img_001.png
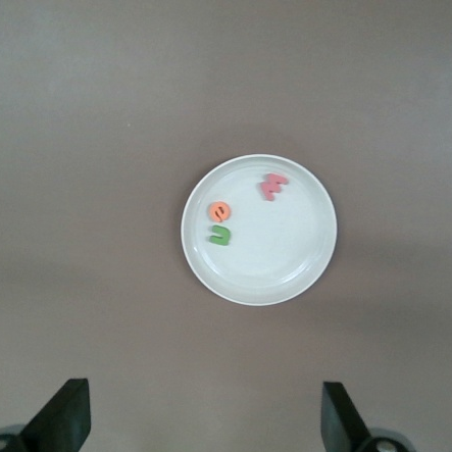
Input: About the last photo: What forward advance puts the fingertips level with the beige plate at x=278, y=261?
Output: 37.2 cm more.
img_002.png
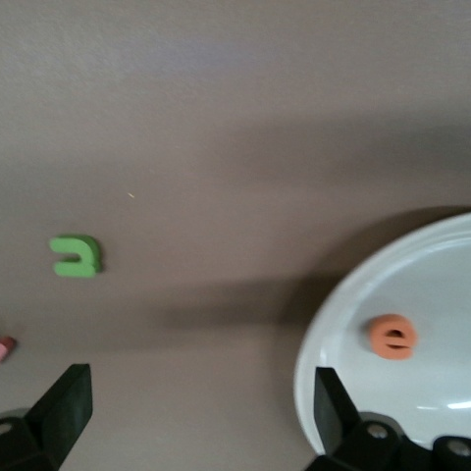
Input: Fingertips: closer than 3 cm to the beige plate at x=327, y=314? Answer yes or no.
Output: no
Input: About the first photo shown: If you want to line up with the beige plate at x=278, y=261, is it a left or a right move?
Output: Confirmed: right.
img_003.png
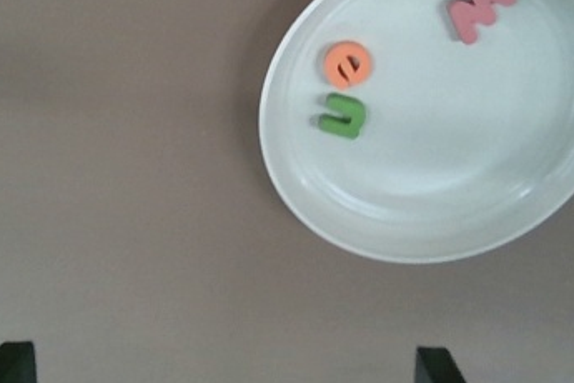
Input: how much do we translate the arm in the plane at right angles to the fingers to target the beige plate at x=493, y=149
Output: It needs 14.6 cm to the right and 1.9 cm up.
